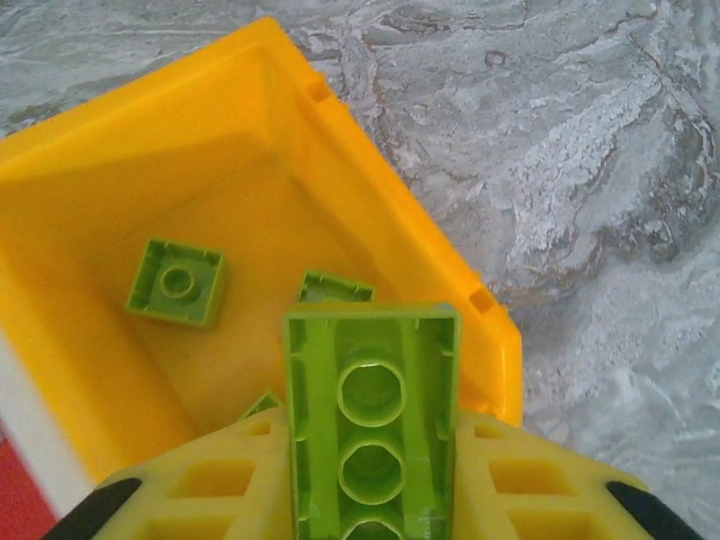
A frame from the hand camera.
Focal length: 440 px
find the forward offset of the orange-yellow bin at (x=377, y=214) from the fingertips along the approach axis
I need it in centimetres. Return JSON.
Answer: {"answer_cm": 7.9}
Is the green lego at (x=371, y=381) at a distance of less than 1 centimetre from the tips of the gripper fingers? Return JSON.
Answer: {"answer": false}
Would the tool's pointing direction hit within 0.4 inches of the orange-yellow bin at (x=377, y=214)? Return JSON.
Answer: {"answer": false}
